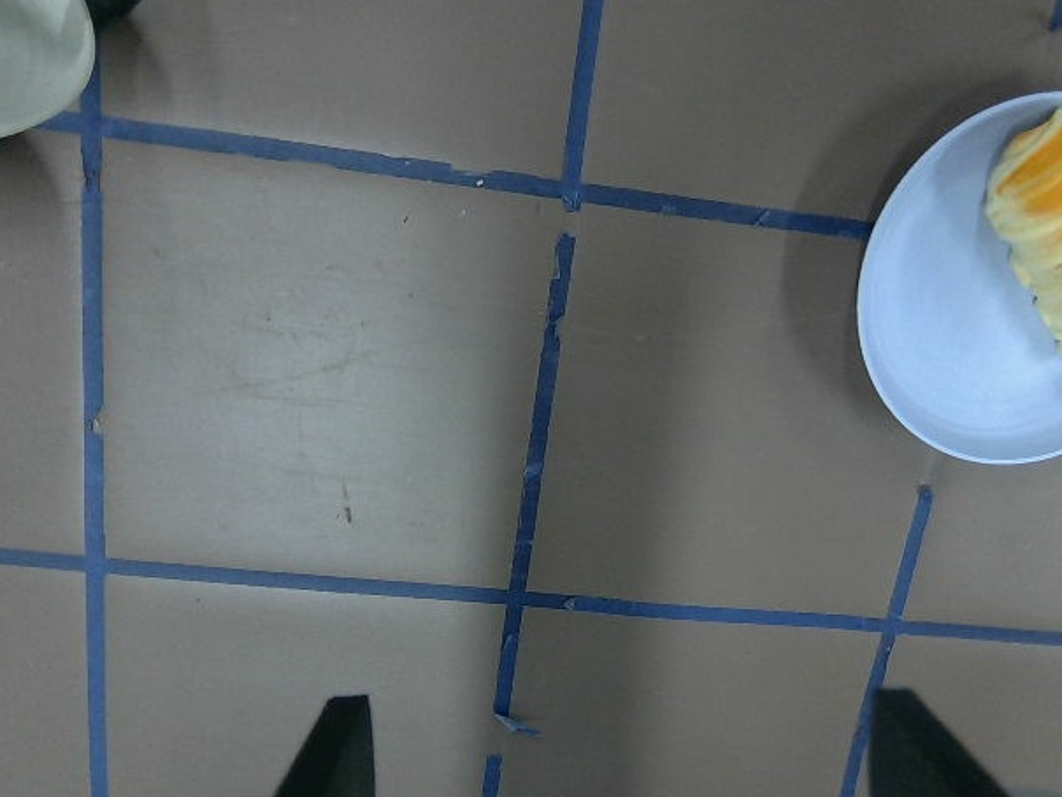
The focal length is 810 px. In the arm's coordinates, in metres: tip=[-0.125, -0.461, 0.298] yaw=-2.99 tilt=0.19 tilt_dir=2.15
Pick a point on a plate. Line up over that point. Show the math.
Plate: at (964, 364)
Where the gripper would land: (528, 370)
Error right in the picture ≈ 0.251 m
Error up in the picture ≈ -0.003 m
Picture right, in the arm's axes = (cos(yaw), sin(yaw)) = (cos(-2.99), sin(-2.99)) = (-0.989, -0.151)
Picture up, in the arm's axes = (-sin(yaw), cos(yaw)) = (0.151, -0.989)
Move = error right · picture right + error up · picture up = 0.251 · (-0.989, -0.151) + (-0.003) · (0.151, -0.989) = (-0.249, -0.035) m
Goal = tip + move = (-0.125, -0.461) + (-0.249, -0.035) = (-0.374, -0.496) m
Distance to move = √((-0.249)² + (-0.035)²) = 0.251 m
Lined up before moving (within 0.02 m)? 0.251 ≥ 0.02, so no
